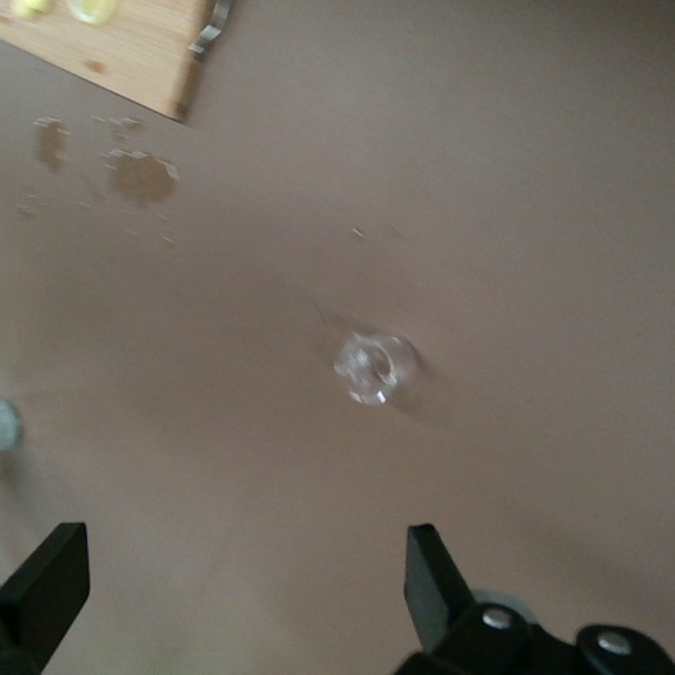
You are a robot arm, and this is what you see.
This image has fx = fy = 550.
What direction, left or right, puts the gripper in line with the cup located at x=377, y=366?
Right.
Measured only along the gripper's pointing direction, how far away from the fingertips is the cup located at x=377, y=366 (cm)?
31.0 cm.
